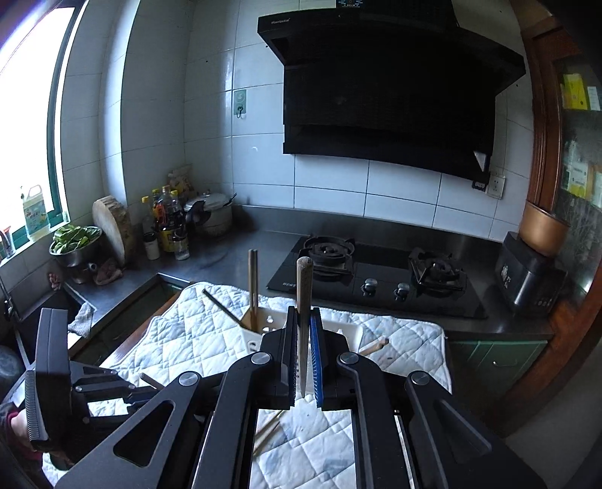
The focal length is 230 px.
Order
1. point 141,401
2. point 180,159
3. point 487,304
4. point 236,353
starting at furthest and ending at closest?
point 180,159, point 487,304, point 236,353, point 141,401

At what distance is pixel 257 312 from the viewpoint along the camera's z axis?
1.267 ft

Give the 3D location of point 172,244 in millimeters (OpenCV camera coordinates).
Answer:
(-524, -49, 851)

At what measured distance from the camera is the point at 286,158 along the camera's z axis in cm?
98.7

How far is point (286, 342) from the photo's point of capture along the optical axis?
0.294 feet

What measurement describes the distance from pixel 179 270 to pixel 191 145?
0.74 metres

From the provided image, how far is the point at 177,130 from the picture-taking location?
993 millimetres

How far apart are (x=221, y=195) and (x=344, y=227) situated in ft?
1.97

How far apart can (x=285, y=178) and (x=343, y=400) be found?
3.450 ft

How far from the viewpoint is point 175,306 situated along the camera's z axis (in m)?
0.58

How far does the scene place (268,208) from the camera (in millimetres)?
1094

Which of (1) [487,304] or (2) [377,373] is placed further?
(1) [487,304]

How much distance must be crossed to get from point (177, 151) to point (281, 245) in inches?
30.99

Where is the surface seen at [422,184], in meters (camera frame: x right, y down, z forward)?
(0.527, -0.307, 0.864)

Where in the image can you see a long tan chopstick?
(303, 297)

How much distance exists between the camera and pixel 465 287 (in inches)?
26.70

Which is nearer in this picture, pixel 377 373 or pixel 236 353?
pixel 377 373

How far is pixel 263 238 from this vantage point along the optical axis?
1.06 metres
